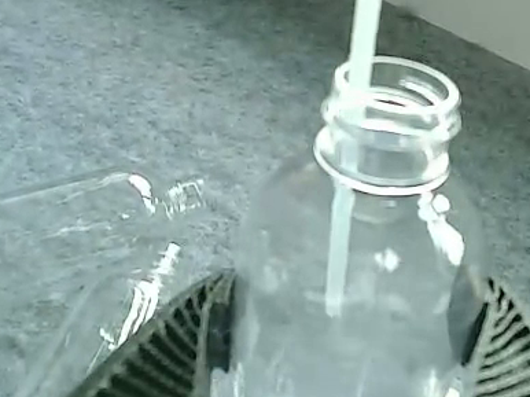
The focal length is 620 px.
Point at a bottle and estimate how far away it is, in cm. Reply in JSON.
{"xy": [342, 371], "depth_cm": 11.5}
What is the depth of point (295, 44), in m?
0.427
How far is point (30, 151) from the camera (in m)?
0.293
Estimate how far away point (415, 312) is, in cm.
11.0
